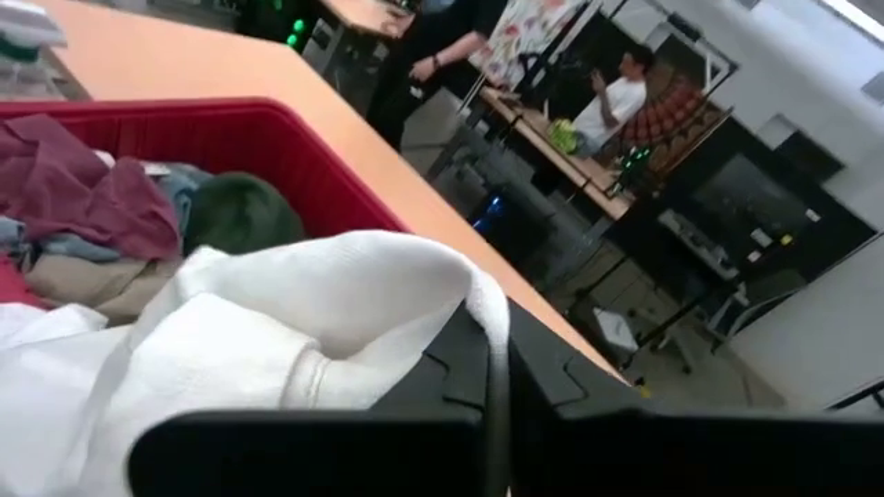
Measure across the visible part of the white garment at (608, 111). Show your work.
Actual size ≈ 49.8 cm
Opposite edges: (586, 134), (638, 82)
Size in pixels = √((638 - 586)² + (134 - 82)²) = 74 px
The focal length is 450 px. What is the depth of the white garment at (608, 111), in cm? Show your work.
Depth = focal length · actual size / size in pixels = 450 · 49.8 / 74 = 302.8 cm
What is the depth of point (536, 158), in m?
3.027
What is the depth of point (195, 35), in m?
1.159
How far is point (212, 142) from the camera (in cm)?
65.2
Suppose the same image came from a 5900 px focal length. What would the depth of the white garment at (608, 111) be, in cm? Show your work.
Depth = focal length · actual size / size in pixels = 5900 · 49.8 / 74 = 3970.5 cm
